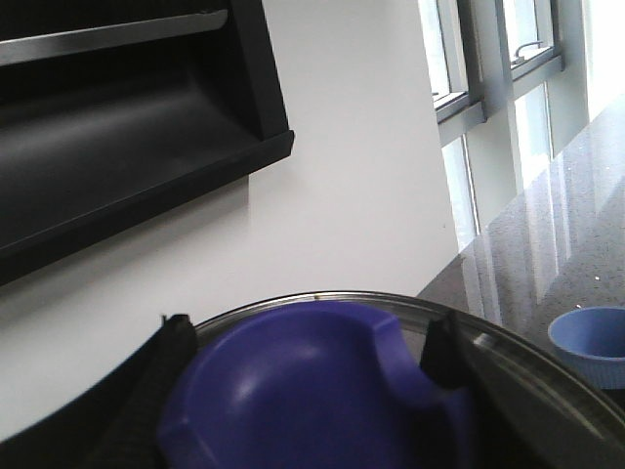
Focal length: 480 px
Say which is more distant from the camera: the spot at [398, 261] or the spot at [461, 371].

spot at [398, 261]

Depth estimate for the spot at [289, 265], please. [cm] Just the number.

53.4

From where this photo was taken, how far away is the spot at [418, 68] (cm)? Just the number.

68.8

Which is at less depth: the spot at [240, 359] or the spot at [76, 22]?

spot at [240, 359]

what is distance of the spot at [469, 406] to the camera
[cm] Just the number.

8.7

